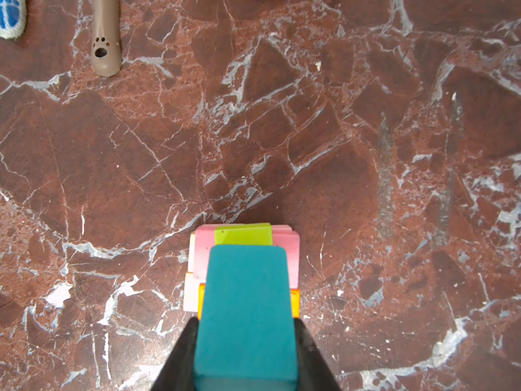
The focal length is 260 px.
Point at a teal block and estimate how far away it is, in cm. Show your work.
Pixel: (247, 349)
Opposite edges: (199, 327), (293, 327)
Span in the image = 293 - 199 = 94 px
Real span ≈ 3.0 cm
Depth = focal length * real span / span in the image = 260 * 3.0 / 94 = 8.3 cm
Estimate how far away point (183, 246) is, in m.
0.194
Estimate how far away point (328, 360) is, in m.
0.190
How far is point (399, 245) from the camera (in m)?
0.191
